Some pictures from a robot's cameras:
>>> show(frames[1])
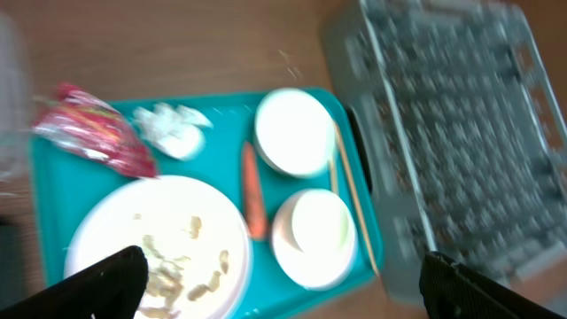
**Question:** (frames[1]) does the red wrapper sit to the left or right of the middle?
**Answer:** left

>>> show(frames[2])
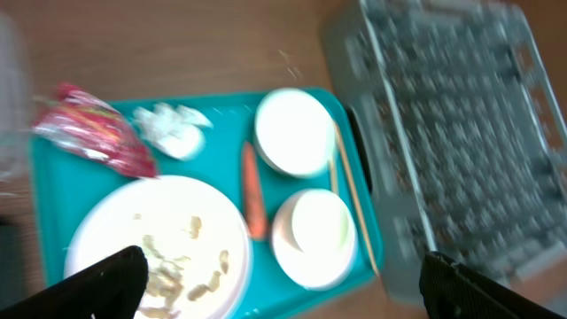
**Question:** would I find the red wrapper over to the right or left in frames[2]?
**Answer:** left

